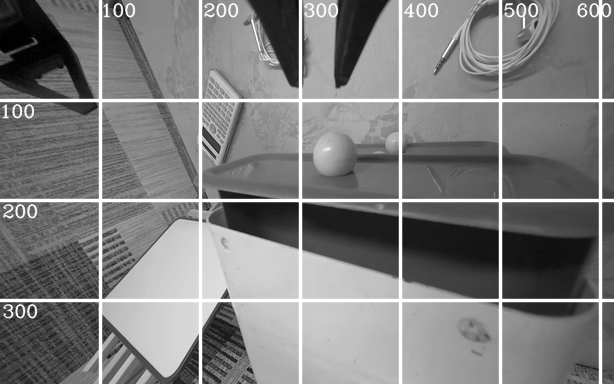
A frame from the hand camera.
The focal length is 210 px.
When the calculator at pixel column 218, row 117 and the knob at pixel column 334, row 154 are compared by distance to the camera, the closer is the knob.
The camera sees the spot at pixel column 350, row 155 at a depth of 11.8cm.
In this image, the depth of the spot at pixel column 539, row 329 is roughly 6.5cm.
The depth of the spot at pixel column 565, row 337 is 6.7cm.
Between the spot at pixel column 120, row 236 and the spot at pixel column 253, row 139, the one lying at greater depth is the spot at pixel column 120, row 236.
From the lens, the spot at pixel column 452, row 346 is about 7.9cm away.
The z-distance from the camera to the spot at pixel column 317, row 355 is 12.3cm.
